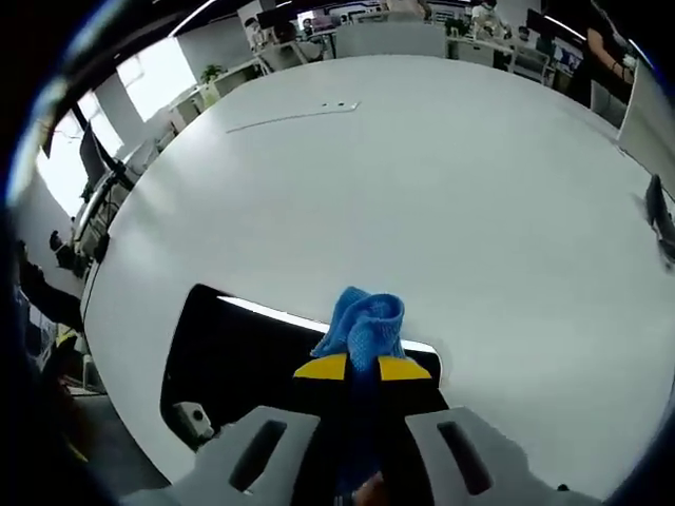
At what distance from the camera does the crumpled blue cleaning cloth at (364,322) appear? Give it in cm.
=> ~10.4 centimeters
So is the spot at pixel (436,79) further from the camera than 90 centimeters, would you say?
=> No
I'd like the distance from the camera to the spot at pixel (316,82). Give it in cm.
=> ~46.4 centimeters
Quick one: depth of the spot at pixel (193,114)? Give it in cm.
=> ~294.4 centimeters
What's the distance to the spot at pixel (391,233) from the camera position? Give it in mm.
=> ~177 millimeters
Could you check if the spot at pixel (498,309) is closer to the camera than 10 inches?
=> Yes
